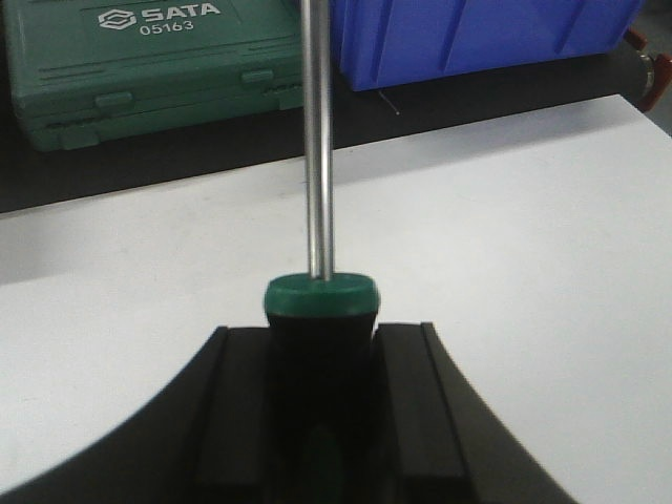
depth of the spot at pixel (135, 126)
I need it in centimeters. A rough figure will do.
roughly 58 centimeters

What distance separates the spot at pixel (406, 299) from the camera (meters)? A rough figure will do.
roughly 0.53 meters

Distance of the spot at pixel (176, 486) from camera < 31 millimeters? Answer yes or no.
no

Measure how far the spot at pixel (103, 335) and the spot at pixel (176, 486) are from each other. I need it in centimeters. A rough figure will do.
roughly 46 centimeters

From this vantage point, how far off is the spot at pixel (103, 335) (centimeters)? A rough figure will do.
roughly 48 centimeters

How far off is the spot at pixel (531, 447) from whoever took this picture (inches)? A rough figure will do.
roughly 17 inches

